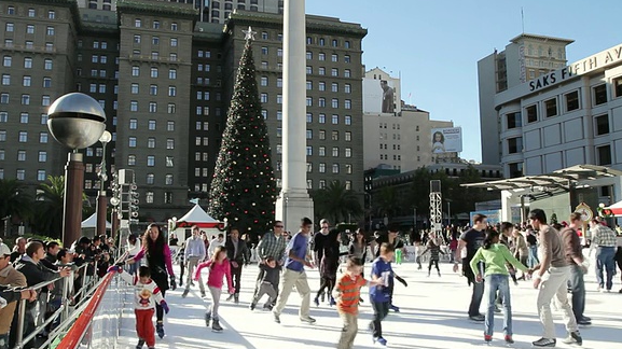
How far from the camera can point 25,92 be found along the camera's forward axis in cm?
7447

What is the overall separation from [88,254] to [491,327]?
27.3 feet

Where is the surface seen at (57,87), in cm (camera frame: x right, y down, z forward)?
(-3666, -1256, 7638)

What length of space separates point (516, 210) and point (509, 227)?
84.8ft

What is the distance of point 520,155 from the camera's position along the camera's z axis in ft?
212

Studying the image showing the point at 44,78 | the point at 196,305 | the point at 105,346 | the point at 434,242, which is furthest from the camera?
the point at 44,78

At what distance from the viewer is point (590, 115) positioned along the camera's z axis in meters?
55.4

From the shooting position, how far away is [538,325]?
9540 mm

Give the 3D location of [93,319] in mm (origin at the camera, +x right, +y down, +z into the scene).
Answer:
(-1699, 1131, 4128)

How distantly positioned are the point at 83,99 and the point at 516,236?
13.0 metres

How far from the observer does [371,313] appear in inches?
442

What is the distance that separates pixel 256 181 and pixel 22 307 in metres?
32.7

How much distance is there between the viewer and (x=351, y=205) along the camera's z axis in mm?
73613

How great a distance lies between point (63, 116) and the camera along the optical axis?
6096 mm

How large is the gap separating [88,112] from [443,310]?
336 inches

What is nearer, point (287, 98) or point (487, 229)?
point (487, 229)

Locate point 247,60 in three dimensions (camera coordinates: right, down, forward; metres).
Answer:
(-4.71, -8.41, 39.38)

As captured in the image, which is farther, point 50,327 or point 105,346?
point 50,327

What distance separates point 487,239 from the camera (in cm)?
817

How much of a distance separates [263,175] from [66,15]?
5765 centimetres

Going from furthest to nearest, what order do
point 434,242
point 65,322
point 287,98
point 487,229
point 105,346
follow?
point 287,98
point 434,242
point 487,229
point 105,346
point 65,322

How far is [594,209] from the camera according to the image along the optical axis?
1242 inches

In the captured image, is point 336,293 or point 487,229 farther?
point 487,229
